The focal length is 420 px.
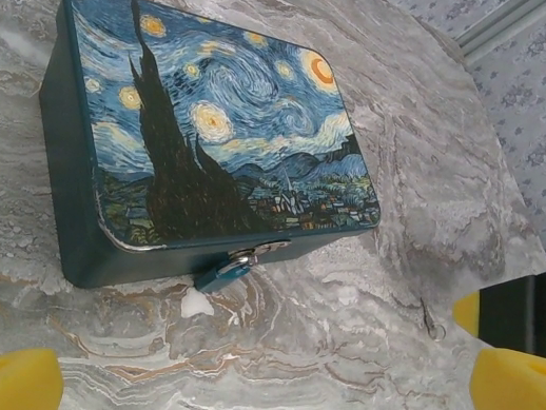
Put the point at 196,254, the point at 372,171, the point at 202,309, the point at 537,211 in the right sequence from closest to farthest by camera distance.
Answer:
1. the point at 196,254
2. the point at 202,309
3. the point at 372,171
4. the point at 537,211

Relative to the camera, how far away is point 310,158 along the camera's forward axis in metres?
0.24

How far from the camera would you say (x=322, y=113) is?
0.26 metres

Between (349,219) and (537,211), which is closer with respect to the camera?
(349,219)

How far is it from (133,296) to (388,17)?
541mm

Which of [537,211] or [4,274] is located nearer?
[4,274]

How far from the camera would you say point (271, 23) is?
40.4 centimetres

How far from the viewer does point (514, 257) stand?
54.2 centimetres

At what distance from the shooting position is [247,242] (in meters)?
0.19

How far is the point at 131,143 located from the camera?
170mm

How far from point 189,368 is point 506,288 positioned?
22.5cm

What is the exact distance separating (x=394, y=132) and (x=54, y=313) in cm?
39.2

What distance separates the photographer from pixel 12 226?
19.7 centimetres

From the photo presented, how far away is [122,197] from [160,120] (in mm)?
43

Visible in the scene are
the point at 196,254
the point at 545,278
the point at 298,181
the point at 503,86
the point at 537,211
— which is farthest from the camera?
the point at 503,86

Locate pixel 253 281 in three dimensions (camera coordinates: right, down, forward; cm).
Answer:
(-1.3, 5.1, 27.4)

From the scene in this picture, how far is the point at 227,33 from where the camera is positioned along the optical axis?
0.23 metres

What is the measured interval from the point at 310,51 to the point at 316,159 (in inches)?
3.43

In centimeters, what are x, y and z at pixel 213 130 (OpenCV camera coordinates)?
(-2.9, -3.6, 20.0)

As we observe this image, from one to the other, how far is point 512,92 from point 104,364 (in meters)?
0.78

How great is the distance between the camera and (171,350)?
0.22 metres

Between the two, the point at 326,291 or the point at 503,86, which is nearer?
the point at 326,291

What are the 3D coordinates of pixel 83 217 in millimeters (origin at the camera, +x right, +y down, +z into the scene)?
(-75, 5, 161)
